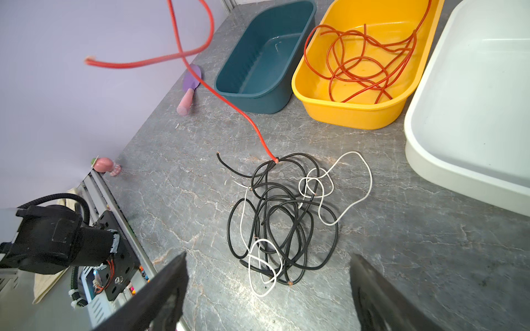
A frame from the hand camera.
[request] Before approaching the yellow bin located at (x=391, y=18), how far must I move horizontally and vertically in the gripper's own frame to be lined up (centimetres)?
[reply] You'd move 22.5 cm to the right and 14.9 cm up.
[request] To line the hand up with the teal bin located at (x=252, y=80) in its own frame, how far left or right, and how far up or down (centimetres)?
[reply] In the gripper's frame, pointing the fingers straight at the teal bin located at (x=252, y=80) calls for a shift of 3.0 cm to the left and 4.5 cm up.
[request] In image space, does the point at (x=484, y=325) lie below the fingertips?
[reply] Yes.
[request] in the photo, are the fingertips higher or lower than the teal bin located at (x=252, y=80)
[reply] The fingertips are lower in the photo.
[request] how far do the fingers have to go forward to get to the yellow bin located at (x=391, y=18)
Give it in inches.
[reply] About 13.4 in.
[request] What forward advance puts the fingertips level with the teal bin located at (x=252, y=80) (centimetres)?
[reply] It's 40.9 cm.
